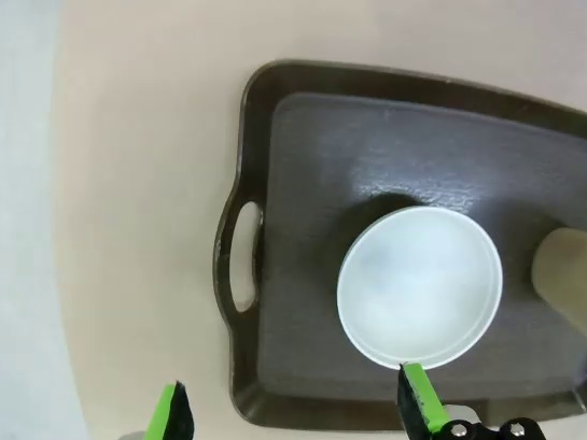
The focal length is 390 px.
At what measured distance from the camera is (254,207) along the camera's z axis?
28.5cm

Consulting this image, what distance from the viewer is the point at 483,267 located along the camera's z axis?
11.07 inches

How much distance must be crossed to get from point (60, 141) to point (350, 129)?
222 mm

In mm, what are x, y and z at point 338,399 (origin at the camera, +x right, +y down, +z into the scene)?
(42, 159, 321)

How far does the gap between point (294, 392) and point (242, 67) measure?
26.7 centimetres

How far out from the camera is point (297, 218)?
0.951ft

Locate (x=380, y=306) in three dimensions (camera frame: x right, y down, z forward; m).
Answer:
(0.067, 0.065, 0.287)

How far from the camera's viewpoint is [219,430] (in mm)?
317

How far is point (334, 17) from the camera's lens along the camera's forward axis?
27.2cm

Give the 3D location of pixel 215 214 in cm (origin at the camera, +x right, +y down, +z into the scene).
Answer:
(-5.7, -0.4, 28.5)

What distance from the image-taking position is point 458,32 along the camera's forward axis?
283 millimetres

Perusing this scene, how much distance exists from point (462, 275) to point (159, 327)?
0.802 ft

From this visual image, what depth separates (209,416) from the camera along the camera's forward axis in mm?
313

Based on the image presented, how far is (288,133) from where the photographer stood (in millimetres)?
277

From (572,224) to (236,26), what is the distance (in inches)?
13.74

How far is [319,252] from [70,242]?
0.649ft

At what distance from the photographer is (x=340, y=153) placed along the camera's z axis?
0.28 metres

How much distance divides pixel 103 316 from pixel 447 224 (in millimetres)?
283
